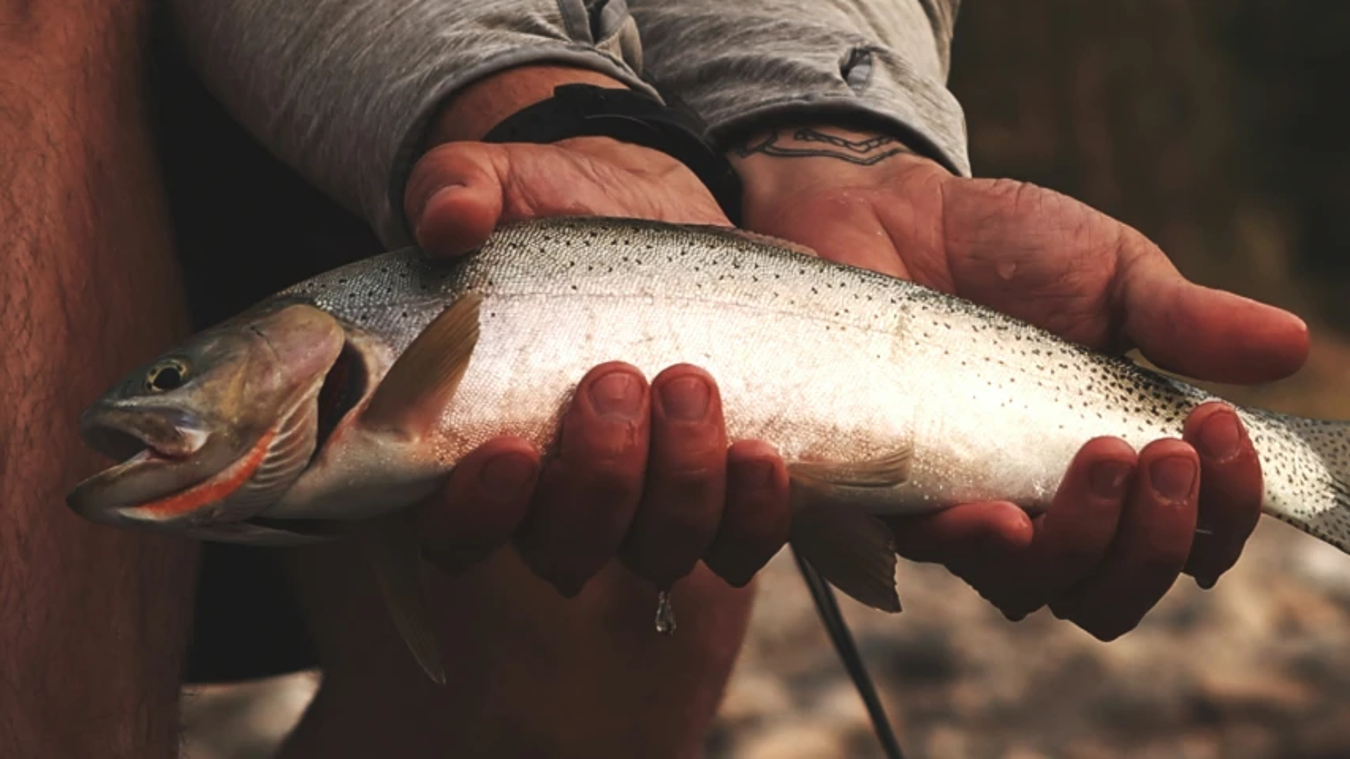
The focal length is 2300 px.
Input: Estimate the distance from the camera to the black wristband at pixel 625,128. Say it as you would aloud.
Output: Sixty-six centimetres.
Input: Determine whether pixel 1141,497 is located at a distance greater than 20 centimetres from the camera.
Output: Yes.
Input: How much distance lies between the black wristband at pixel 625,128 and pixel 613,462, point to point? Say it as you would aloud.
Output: Thirteen centimetres.
